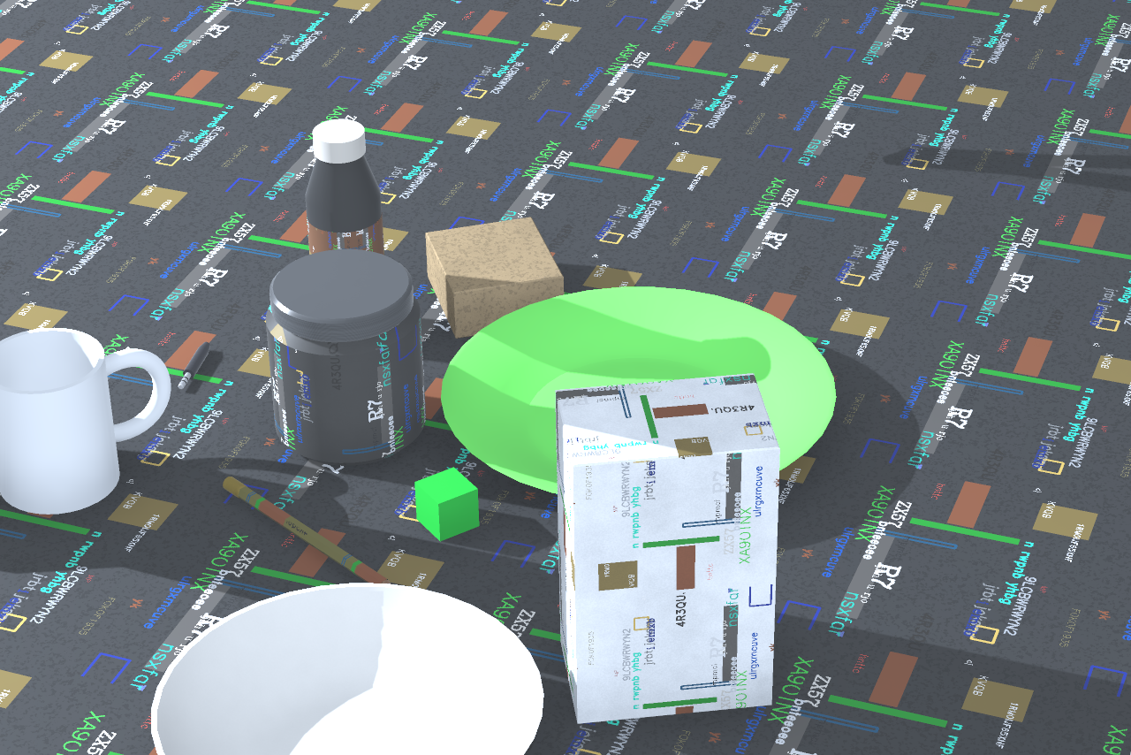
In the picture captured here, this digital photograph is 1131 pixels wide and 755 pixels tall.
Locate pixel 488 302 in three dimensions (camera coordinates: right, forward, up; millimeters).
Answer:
(-46, 1620, 44)

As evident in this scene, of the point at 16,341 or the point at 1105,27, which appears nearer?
the point at 16,341

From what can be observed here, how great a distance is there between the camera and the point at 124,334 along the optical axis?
163.9 centimetres

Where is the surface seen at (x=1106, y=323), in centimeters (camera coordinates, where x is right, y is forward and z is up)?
(32.5, 163.2, 3.3)

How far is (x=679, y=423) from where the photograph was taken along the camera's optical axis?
4.174 feet

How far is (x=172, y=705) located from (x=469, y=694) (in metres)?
0.144

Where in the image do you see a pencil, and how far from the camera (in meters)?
(303, 531), 1.455 meters

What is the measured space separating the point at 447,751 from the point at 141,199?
23.59 inches

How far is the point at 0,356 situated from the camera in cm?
148.6

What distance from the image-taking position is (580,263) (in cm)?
170.0

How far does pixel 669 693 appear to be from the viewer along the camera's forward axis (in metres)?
1.326

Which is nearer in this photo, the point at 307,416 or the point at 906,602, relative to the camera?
the point at 906,602

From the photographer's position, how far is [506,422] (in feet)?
5.046

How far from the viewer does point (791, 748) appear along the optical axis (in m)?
1.312

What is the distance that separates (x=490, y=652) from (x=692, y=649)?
0.100m

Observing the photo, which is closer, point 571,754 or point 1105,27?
point 571,754

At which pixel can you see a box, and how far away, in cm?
(489, 271), 163.0 cm

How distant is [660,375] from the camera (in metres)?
1.584

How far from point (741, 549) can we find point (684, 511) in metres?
0.037
